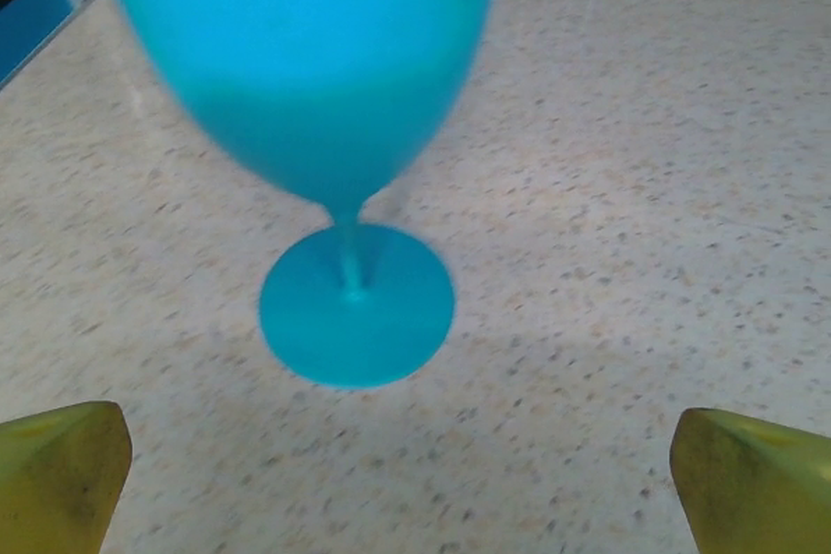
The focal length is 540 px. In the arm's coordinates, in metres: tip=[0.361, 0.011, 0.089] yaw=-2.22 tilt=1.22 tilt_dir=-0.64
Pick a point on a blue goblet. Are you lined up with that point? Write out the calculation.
Blue goblet: at (321, 71)
Spot straight below the gripper: (401, 552)
Error right in the picture ~ -0.013 m
Error up in the picture ~ 0.043 m
Picture right, in the arm's axes = (cos(yaw), sin(yaw)) = (cos(-2.22), sin(-2.22)) = (-0.605, -0.797)
Picture up, in the arm's axes = (-sin(yaw), cos(yaw)) = (0.797, -0.605)
Move = error right * picture right + error up * picture up = -0.013 * (-0.605, -0.797) + 0.043 * (0.797, -0.605) = (0.042, -0.016) m
Goal = tip + move = (0.361, 0.011) + (0.042, -0.016) = (0.403, -0.005) m
Length of the move = sqrt(0.042**2 + (-0.016)**2) = 0.045 m
Lined up (within 0.02 m)? 0.045 >= 0.02, so no
